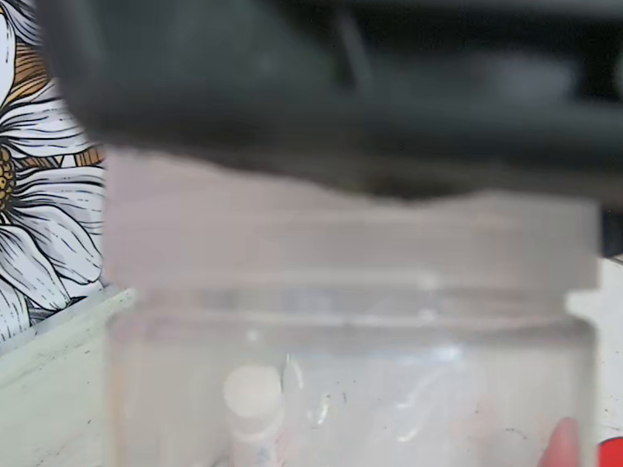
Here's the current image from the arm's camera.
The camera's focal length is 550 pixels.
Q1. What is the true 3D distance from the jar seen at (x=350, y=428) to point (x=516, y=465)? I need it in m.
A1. 0.062 m.

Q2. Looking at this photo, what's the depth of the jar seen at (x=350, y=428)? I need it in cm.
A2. 5.7 cm.

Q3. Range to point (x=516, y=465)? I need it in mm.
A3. 101 mm.

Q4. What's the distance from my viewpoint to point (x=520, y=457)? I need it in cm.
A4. 10.3 cm.

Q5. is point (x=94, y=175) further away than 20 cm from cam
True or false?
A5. True.

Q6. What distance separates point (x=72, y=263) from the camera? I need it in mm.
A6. 587 mm.

